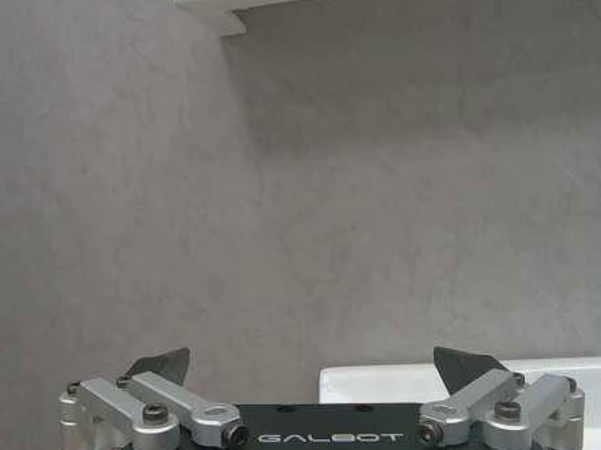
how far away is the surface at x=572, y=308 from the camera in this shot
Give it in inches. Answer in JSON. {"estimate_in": 20.2}
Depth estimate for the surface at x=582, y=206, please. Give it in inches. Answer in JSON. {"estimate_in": 19.6}
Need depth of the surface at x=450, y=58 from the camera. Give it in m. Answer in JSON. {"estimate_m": 0.490}
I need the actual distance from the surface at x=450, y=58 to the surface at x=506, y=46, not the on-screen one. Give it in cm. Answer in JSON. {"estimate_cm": 5.0}
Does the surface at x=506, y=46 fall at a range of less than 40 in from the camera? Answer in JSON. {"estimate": true}
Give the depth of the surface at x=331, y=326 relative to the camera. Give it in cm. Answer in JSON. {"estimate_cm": 54.8}
